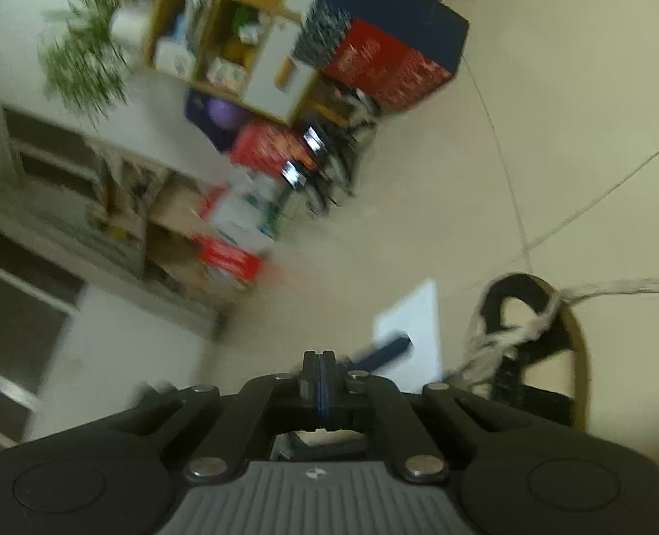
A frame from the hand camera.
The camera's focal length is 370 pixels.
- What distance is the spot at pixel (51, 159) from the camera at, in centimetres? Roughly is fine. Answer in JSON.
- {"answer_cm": 201}
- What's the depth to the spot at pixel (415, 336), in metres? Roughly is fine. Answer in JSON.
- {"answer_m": 0.44}
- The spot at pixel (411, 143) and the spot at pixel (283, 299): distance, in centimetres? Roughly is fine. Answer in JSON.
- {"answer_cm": 65}
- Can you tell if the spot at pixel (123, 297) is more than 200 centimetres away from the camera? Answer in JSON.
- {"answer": true}
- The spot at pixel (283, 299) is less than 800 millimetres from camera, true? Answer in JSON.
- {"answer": false}
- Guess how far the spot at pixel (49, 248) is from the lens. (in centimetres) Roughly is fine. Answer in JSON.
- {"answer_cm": 209}
